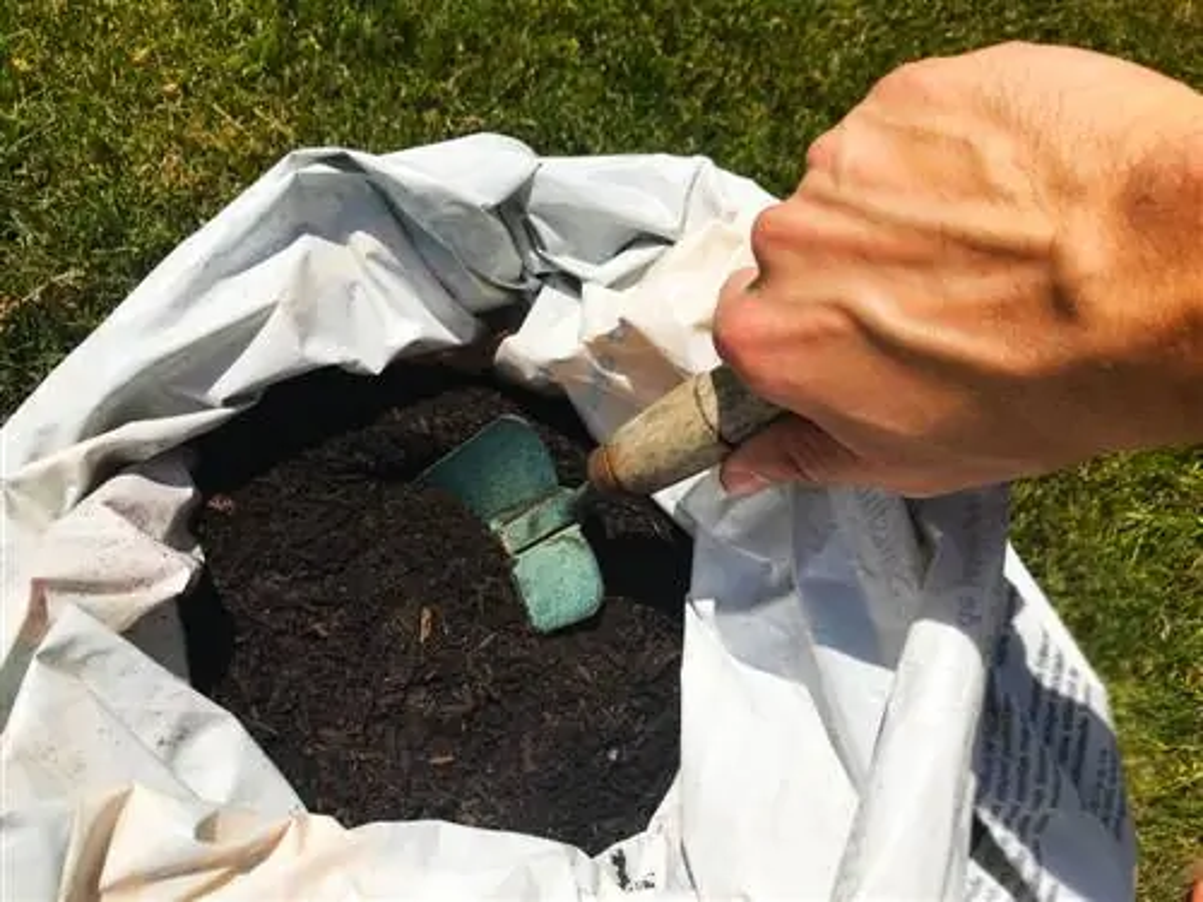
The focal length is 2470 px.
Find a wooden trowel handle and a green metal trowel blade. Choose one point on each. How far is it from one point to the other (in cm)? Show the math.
Wooden trowel handle: pixel (679, 434), depth ≈ 98.7 cm
Green metal trowel blade: pixel (525, 518), depth ≈ 114.5 cm
Offset across the image ≈ 7.7 cm
Depth offset = 114.5 - 98.7 = 15.8 cm
Distance = √(offset across the image² + depth offset²) = √(7.7² + 15.8²) = 17.6 cm
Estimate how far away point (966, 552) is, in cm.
101.3
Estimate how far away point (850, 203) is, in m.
0.89
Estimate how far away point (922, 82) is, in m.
0.89
